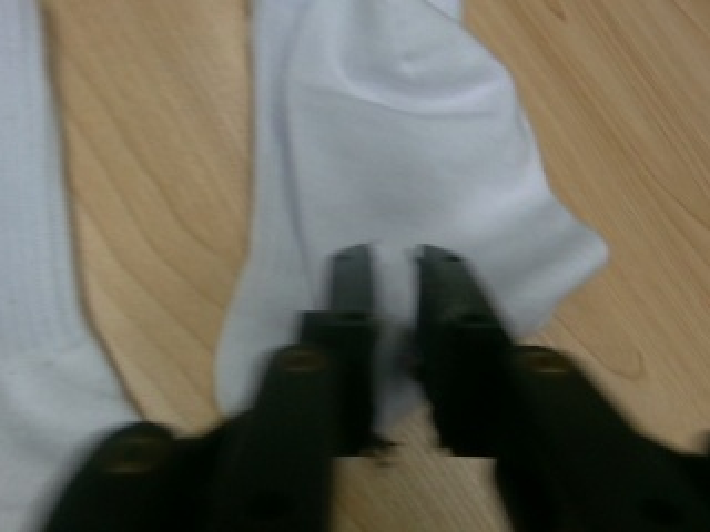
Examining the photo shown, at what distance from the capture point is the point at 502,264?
14.7 cm

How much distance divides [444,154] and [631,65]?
100 mm

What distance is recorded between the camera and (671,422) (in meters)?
0.161

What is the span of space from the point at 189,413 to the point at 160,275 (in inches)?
1.48

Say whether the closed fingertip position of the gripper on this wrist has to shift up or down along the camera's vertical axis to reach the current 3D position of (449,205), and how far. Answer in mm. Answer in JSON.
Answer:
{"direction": "up", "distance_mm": 24}

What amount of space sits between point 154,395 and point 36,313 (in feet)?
0.117

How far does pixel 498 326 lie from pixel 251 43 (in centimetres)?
11.9

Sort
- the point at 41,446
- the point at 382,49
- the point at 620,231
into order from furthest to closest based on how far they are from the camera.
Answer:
the point at 620,231 > the point at 382,49 > the point at 41,446

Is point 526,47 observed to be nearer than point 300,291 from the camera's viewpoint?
No

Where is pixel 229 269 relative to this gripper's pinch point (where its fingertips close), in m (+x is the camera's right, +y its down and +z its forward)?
(-0.042, -0.005, 0.022)

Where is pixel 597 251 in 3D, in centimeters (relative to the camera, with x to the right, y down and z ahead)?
(8.0, -0.5, 16.1)

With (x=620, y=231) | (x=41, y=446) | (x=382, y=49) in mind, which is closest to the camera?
(x=41, y=446)

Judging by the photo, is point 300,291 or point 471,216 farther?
point 471,216

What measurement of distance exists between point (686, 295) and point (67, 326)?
0.197 metres

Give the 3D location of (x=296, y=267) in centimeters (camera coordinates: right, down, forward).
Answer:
(-1.5, 0.0, 12.6)

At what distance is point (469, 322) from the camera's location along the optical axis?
3.05 inches

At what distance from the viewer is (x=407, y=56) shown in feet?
0.450

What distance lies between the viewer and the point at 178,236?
0.133 m

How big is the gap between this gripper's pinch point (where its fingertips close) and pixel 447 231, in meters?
0.040

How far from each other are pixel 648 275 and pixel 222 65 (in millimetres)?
158

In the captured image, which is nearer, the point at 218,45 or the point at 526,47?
the point at 218,45

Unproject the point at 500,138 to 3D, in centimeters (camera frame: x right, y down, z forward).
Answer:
(4.5, -3.9, 14.9)

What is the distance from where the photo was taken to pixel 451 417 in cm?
7.9

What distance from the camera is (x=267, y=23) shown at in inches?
5.71

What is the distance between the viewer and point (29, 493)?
0.367 ft

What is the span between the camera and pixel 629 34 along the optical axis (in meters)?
0.187

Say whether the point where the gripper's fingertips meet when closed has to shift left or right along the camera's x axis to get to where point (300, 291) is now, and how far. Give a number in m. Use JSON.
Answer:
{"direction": "left", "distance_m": 0.021}
